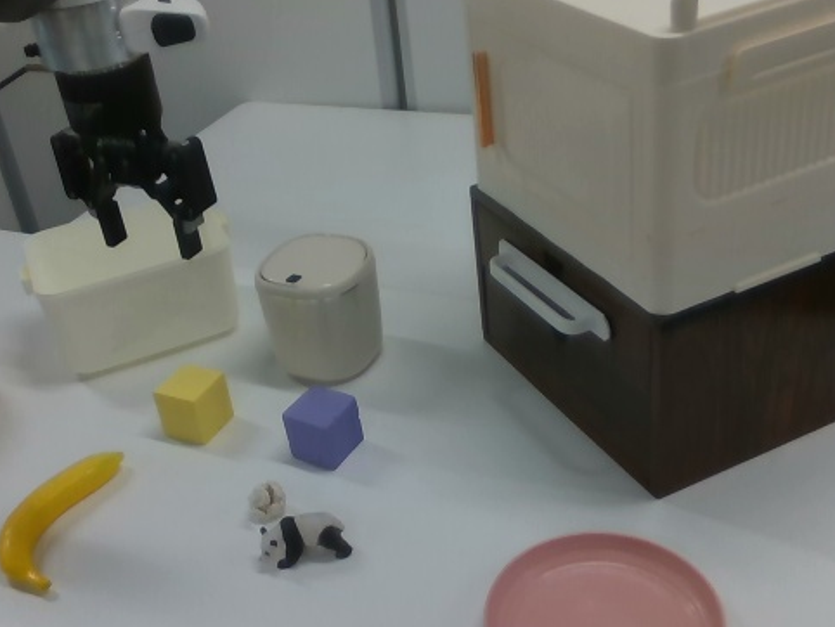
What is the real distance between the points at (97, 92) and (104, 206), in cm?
13.4
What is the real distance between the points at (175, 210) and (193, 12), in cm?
15.7
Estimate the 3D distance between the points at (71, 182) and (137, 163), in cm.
8.8
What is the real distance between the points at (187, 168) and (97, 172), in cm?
9.2
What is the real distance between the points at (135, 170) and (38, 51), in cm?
11.5
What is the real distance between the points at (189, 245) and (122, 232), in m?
0.090
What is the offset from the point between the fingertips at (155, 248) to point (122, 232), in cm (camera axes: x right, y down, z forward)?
-3.3, -1.6, 2.0
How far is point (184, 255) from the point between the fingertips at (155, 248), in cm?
4.5
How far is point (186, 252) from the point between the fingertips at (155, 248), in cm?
4.8
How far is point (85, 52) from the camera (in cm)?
78.1
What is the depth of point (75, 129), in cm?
83.1
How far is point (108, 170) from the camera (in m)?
0.874
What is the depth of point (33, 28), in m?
0.788
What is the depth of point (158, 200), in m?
0.860
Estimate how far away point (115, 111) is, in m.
0.813
